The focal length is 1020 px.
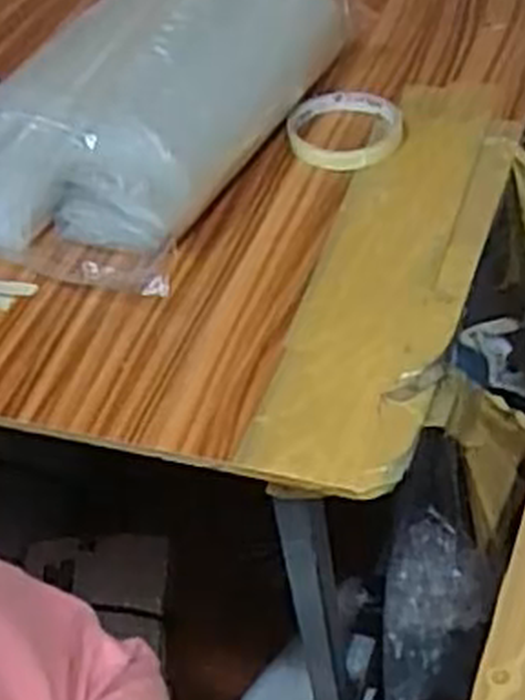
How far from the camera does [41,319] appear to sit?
2.182 ft

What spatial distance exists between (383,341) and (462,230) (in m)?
0.118

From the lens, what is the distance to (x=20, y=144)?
0.664m

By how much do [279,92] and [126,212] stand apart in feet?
0.579

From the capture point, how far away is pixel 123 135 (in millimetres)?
654

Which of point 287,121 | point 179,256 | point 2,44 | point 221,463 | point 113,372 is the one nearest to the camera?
point 221,463

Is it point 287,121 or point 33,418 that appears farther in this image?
point 287,121

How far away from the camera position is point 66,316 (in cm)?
66.0

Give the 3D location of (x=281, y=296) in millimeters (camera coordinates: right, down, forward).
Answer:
(13, -33, 657)

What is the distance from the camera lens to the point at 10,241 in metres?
0.726

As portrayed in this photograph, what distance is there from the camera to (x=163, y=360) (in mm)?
619

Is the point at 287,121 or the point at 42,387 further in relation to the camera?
the point at 287,121

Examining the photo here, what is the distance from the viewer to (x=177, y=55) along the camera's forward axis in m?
0.708

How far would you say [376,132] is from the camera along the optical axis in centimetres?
79.1

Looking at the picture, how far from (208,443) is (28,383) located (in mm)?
129

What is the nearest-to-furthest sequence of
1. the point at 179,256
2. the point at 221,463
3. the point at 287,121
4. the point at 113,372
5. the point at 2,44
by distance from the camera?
the point at 221,463 → the point at 113,372 → the point at 179,256 → the point at 287,121 → the point at 2,44

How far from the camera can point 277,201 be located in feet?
2.421

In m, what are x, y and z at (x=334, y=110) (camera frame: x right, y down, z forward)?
(0.056, -0.181, 0.804)

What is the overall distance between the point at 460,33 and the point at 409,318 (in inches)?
15.11

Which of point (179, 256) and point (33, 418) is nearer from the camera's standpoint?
point (33, 418)

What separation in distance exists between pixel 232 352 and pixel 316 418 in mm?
75

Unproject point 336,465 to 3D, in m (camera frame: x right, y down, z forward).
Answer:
(0.039, 0.062, 0.540)

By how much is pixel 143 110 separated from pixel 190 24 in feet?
0.303
